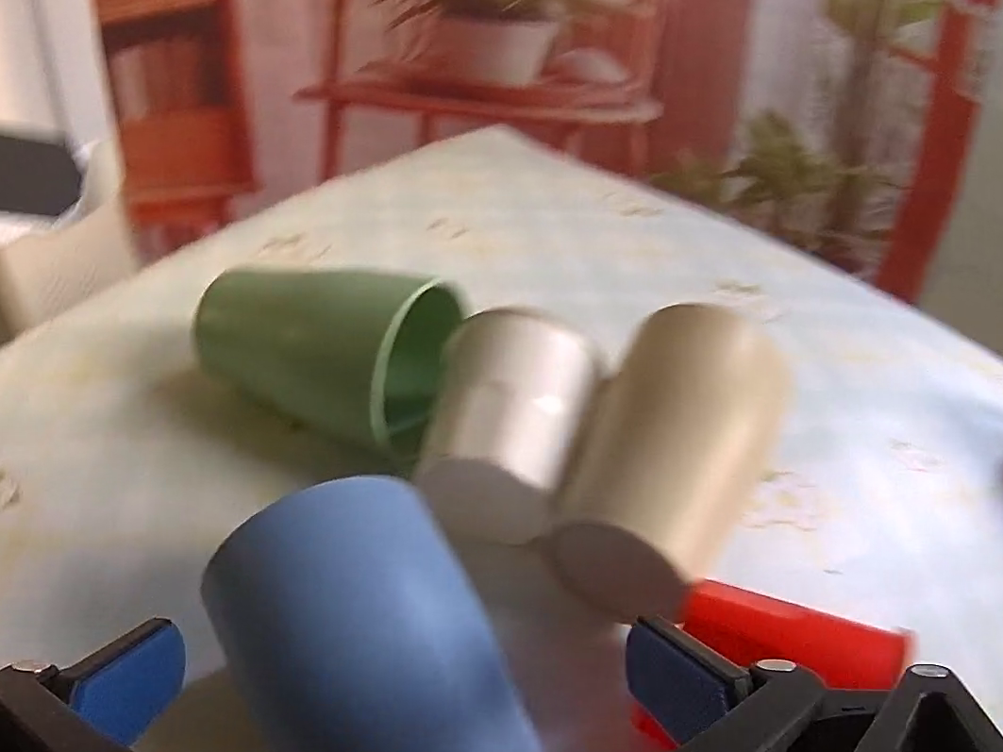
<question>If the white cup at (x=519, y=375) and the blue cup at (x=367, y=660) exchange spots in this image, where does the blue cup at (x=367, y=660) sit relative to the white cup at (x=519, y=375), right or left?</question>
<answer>Right</answer>
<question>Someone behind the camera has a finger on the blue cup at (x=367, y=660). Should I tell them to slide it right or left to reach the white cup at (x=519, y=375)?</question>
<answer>Right</answer>
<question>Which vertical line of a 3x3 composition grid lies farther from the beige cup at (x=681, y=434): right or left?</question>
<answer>Left</answer>
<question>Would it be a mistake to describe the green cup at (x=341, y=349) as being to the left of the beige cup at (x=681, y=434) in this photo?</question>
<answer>No</answer>
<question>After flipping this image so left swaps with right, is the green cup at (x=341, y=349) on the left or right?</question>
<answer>Right</answer>
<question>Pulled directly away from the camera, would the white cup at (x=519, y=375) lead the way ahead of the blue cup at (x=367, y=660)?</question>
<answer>Yes</answer>
